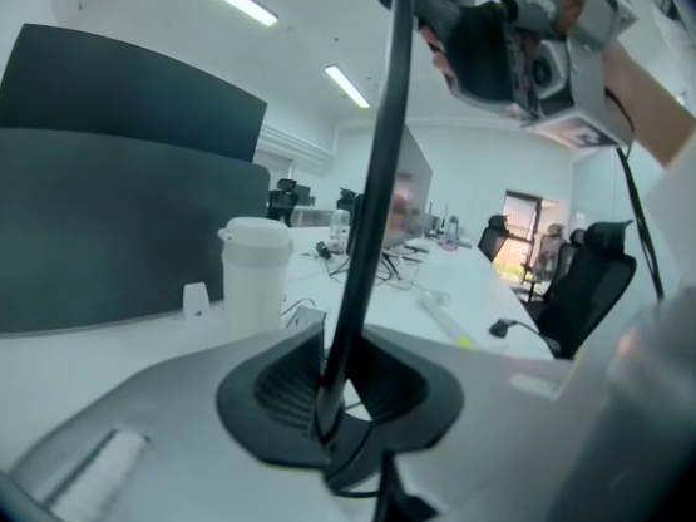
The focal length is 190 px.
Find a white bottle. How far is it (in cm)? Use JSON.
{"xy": [257, 270], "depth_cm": 19.1}
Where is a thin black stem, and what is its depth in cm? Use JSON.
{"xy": [366, 208], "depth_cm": 6.9}
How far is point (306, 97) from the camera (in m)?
3.736
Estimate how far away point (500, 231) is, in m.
1.684
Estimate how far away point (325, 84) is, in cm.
330.1
